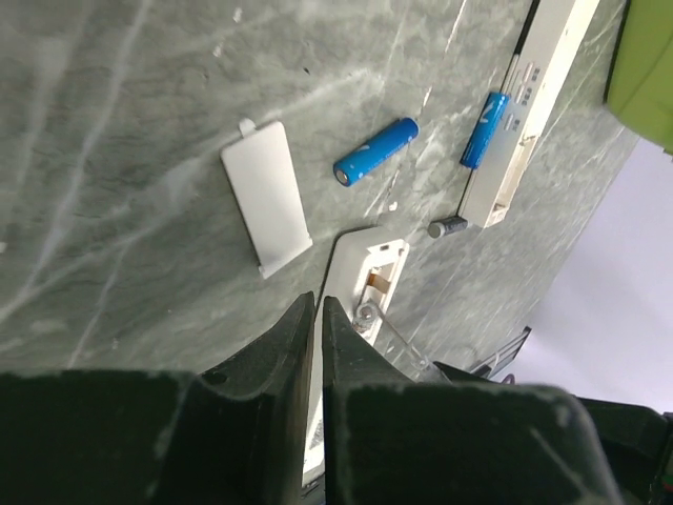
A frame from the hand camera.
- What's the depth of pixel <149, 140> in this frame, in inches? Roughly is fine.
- 4 inches
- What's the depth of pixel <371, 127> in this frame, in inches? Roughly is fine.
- 7 inches
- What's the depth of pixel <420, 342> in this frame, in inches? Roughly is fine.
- 14 inches
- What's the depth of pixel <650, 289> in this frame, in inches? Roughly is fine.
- 26 inches
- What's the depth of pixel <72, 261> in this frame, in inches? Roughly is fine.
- 4 inches
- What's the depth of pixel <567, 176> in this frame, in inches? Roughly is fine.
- 17 inches
